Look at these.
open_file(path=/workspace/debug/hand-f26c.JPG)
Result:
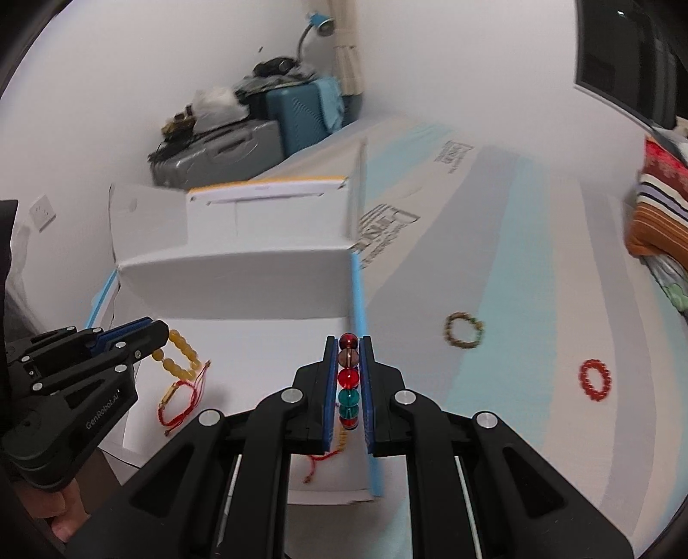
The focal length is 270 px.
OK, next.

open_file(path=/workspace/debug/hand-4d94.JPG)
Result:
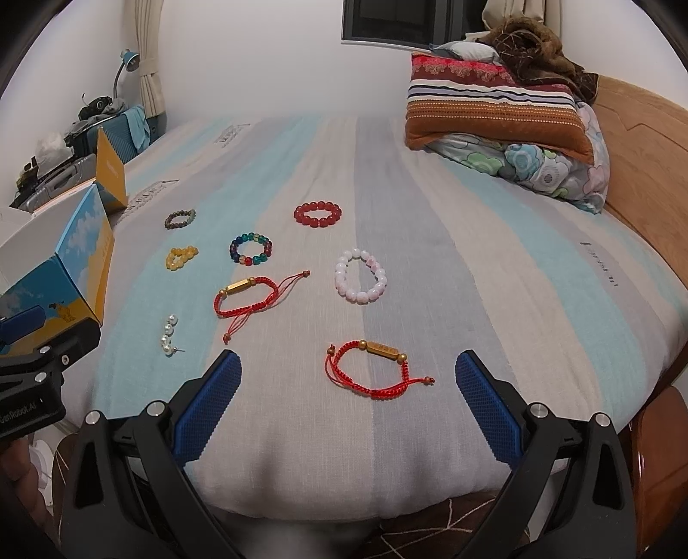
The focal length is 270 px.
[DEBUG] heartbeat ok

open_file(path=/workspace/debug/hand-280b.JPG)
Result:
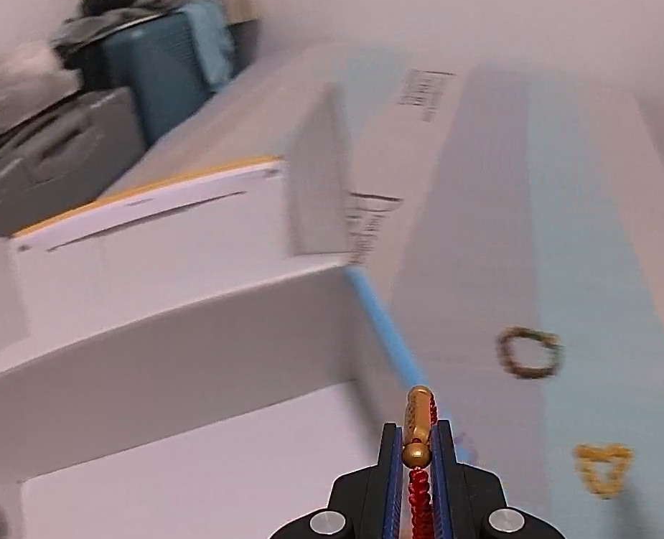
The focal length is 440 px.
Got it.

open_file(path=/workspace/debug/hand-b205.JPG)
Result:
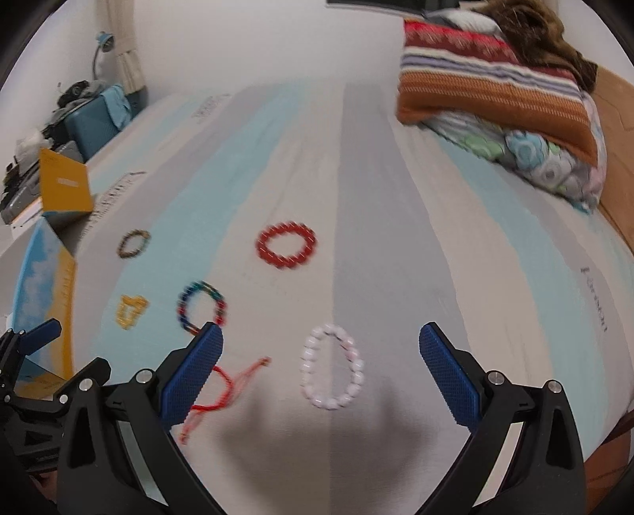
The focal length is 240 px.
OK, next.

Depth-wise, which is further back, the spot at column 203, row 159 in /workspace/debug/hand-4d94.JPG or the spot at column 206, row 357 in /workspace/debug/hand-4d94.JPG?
The spot at column 203, row 159 in /workspace/debug/hand-4d94.JPG
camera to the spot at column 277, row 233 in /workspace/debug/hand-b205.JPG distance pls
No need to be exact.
32 cm
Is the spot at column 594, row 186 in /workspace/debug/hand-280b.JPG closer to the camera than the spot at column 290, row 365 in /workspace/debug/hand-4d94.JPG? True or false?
False
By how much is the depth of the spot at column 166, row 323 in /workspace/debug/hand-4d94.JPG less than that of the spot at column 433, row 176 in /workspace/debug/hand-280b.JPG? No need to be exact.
41 cm
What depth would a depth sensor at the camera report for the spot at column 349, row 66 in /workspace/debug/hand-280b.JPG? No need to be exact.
104 cm
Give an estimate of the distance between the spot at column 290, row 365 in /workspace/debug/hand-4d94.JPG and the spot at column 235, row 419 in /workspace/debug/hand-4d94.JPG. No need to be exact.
7 cm
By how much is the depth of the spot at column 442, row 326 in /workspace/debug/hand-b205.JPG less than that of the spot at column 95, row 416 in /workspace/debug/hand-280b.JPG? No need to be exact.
5 cm
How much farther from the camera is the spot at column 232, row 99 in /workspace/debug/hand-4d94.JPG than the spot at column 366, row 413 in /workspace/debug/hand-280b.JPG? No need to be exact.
67 cm
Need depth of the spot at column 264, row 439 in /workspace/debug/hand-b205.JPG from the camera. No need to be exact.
16 cm
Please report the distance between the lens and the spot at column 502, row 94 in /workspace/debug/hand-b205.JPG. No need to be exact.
41 cm
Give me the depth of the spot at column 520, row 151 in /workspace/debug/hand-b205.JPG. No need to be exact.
46 cm
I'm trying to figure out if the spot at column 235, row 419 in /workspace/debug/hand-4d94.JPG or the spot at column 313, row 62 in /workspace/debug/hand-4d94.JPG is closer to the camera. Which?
The spot at column 235, row 419 in /workspace/debug/hand-4d94.JPG
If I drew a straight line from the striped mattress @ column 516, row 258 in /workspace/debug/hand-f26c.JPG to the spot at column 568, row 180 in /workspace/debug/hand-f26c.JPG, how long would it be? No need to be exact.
69 cm
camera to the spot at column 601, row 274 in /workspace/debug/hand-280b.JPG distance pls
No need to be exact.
44 cm
